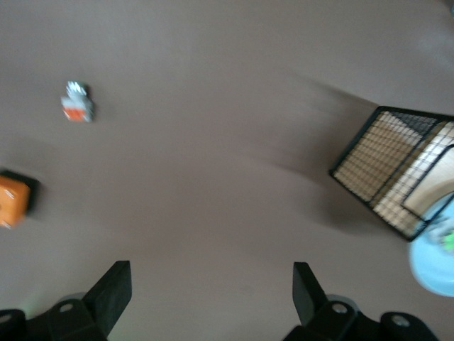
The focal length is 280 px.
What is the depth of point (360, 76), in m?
0.49
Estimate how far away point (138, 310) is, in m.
0.65
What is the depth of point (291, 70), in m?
0.49
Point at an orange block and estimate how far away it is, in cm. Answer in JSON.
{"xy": [15, 192], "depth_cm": 48.4}
